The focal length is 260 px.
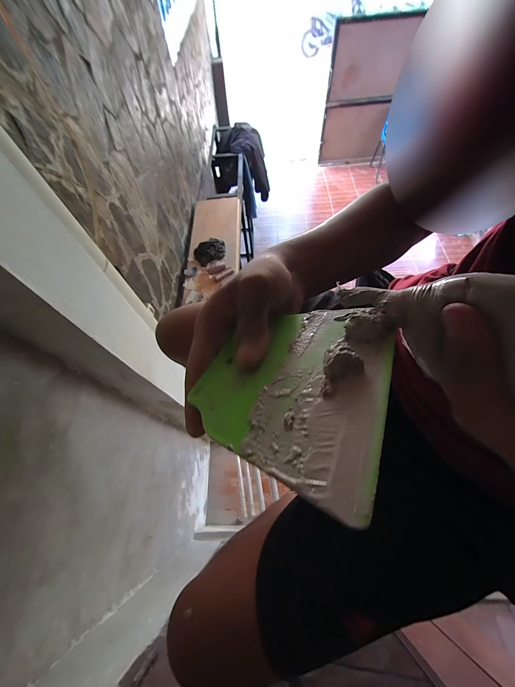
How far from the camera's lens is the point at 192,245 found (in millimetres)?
1657

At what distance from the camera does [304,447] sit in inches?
4.29

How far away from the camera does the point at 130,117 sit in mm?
1000

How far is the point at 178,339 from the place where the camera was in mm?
503

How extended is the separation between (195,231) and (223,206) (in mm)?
277

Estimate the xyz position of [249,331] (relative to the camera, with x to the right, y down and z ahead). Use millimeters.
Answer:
(-5, -8, 160)

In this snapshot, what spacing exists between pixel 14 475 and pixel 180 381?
531 millimetres

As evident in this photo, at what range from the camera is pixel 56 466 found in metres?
0.629

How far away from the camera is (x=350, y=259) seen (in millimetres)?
279

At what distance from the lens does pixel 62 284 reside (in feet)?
1.616

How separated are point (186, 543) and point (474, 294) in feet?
6.564

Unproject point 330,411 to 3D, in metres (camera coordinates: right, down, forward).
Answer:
(0.034, 0.032, 0.118)

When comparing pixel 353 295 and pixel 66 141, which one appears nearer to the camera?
pixel 353 295

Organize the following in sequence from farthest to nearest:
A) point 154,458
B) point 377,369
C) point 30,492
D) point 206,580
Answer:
point 154,458 > point 30,492 > point 206,580 > point 377,369

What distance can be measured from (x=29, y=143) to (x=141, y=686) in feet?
3.835

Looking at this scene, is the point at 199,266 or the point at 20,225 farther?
the point at 199,266

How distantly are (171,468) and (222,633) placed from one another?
122.0 centimetres

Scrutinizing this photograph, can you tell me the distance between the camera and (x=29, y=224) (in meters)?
0.421

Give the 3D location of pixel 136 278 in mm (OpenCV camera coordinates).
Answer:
(-473, -256, 1005)

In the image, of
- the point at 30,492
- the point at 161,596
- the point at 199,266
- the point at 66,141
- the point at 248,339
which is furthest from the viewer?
the point at 199,266

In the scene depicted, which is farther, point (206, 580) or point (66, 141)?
point (66, 141)

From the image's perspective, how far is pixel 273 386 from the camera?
139 mm

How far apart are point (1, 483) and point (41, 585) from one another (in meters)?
0.282
